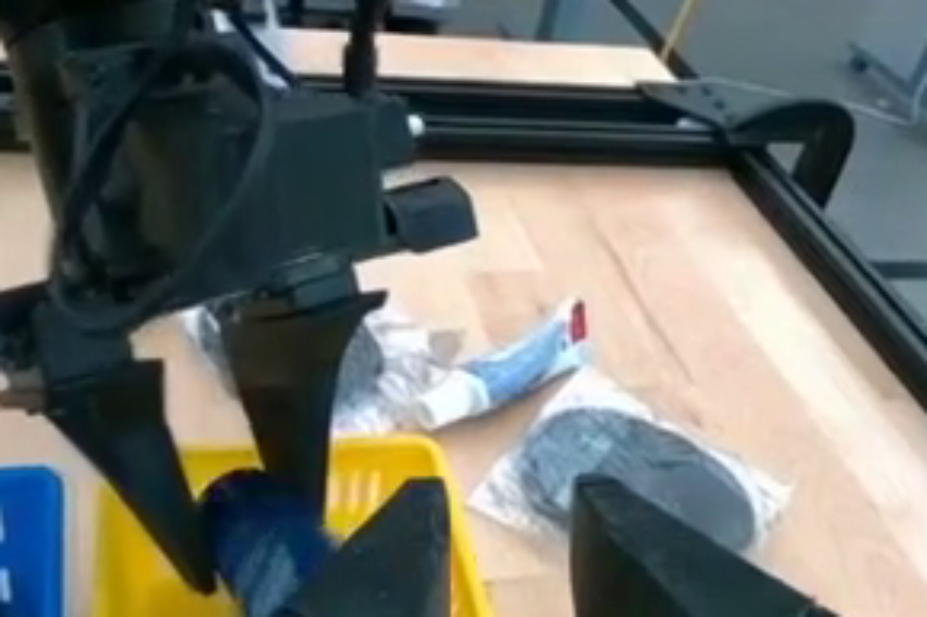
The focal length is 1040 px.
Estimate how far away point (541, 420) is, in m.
0.447
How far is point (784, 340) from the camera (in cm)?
53.1
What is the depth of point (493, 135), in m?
0.625
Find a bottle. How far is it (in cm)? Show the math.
Location: (254, 538)
Endpoints: (215, 567), (308, 505)
Size in the image = √((308 - 215)² + (567 - 505)²) = 112 px
Actual size ≈ 3.0 cm
Depth = focal length × actual size / size in the image = 1040 × 3.0 / 112 = 27.9 cm
